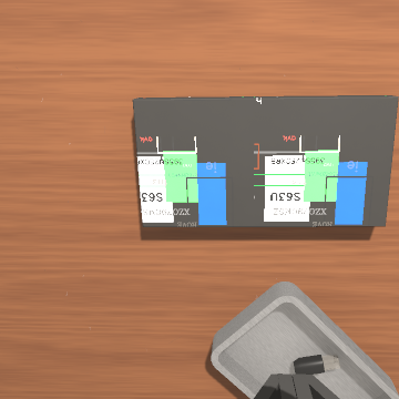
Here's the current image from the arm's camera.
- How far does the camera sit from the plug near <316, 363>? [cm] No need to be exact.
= 39
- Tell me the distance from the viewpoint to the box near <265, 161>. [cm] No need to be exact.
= 33
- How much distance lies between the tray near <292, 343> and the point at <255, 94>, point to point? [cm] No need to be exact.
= 24
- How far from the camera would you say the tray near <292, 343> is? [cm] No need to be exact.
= 40
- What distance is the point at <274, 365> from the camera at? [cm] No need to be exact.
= 41
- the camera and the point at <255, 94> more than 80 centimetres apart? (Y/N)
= N
